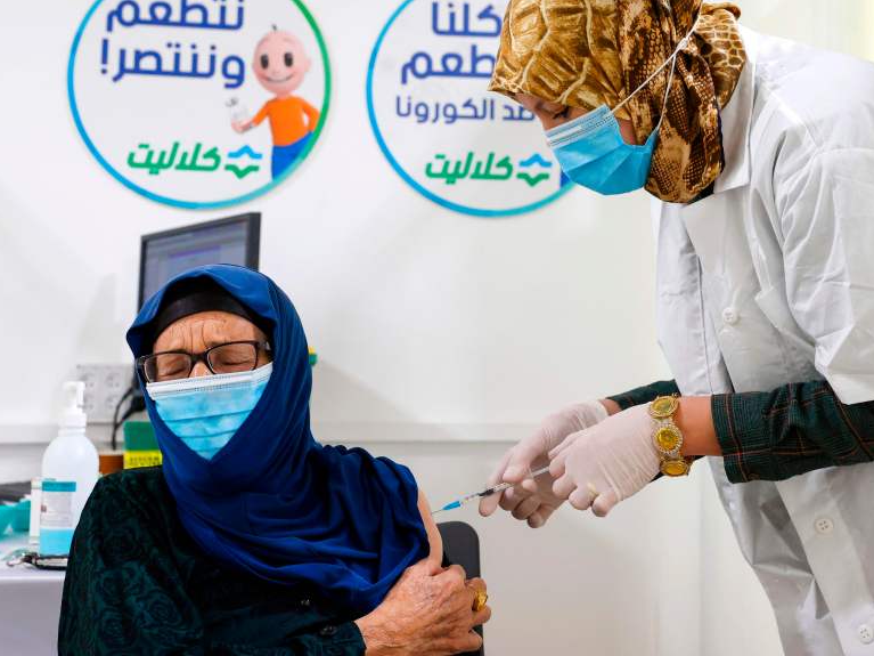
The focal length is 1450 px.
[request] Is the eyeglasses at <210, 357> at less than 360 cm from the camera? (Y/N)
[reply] Y.
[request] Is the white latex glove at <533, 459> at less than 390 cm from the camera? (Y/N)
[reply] Y.
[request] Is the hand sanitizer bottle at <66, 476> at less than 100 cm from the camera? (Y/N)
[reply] N.
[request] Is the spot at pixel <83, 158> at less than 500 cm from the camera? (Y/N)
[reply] Y.
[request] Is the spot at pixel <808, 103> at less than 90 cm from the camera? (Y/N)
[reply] N.
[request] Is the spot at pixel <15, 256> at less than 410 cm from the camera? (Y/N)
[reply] Y.
